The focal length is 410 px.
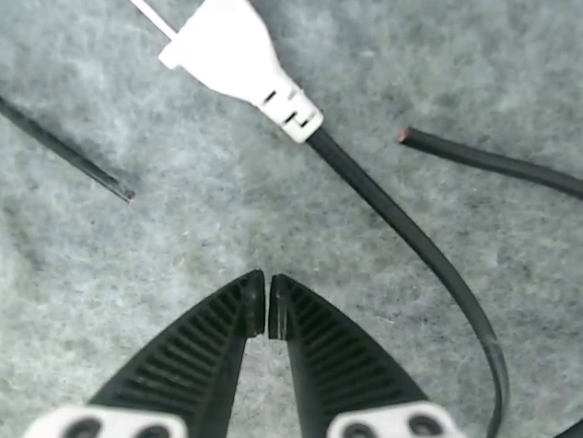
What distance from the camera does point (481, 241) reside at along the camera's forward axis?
0.388 feet

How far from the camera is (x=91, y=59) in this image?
4.15 inches

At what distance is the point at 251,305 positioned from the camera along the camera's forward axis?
0.108 metres

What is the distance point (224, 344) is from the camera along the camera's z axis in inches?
3.70

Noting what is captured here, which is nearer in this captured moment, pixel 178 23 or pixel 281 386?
pixel 178 23

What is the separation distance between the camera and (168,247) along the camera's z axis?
0.122 m

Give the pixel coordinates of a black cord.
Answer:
(411,237)

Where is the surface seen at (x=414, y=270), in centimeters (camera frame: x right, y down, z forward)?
(3.7, 1.5, 12.3)

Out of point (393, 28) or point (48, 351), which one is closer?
point (393, 28)

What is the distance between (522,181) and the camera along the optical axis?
11.2 cm

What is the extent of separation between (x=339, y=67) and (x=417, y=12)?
0.86 inches

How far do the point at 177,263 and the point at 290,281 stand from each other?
0.034 metres

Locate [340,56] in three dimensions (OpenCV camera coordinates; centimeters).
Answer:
(1.2, -4.0, 10.2)

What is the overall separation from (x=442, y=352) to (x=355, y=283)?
38 millimetres

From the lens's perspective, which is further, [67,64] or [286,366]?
[286,366]

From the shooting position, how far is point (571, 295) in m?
0.124

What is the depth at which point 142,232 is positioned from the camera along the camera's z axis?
121 mm
